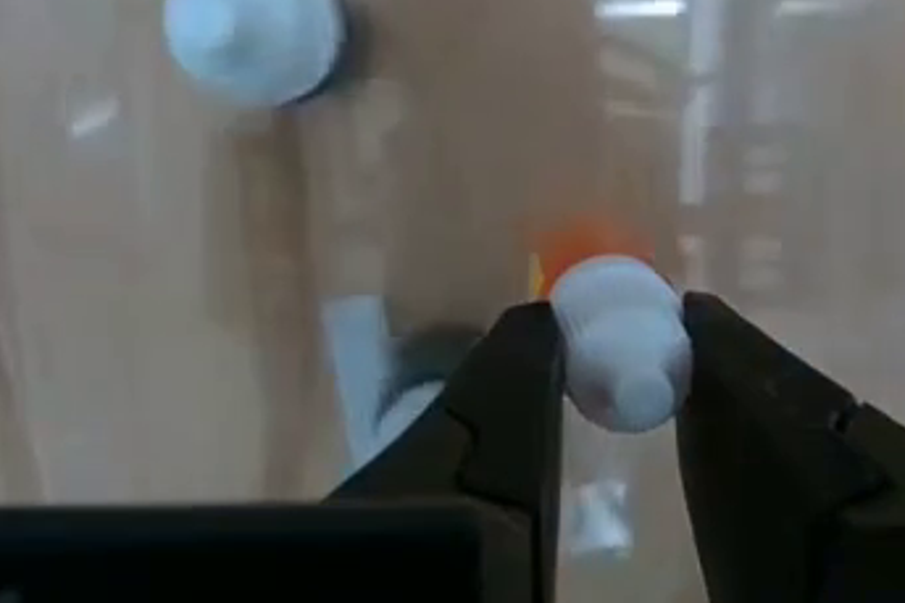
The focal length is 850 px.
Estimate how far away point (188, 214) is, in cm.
13.5
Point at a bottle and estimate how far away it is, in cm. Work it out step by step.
Pixel: (614, 298)
Edges: (567, 339), (679, 307)
Apparent span = √((679 - 567)² + (339 - 307)²) = 116 px
Real span ≈ 1.3 cm
Depth = focal length · real span / apparent span = 850 · 1.3 / 116 = 9.5 cm
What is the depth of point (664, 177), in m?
0.14
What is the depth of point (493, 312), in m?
0.14
